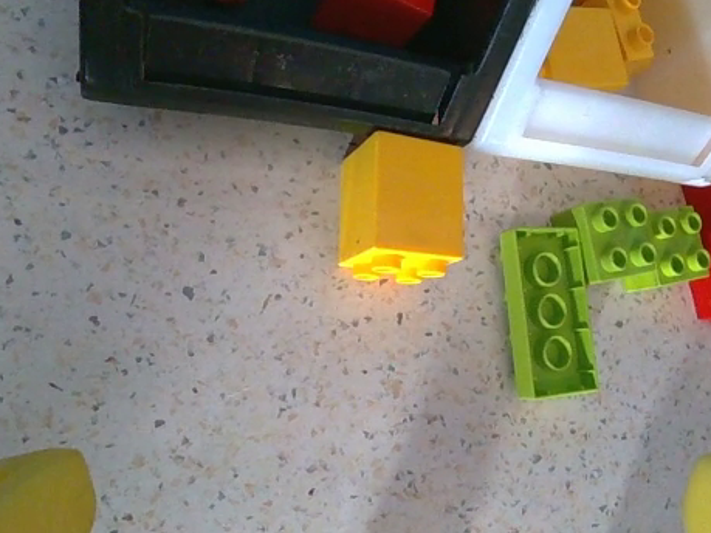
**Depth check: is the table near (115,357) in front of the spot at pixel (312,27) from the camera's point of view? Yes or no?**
Yes

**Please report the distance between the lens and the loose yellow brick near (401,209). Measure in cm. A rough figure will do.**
19 centimeters

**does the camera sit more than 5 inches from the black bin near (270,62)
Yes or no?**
Yes

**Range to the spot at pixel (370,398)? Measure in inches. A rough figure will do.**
8 inches

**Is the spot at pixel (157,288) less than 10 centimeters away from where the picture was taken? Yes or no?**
No

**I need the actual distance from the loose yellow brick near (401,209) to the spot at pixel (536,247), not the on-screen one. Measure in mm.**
72 millimeters

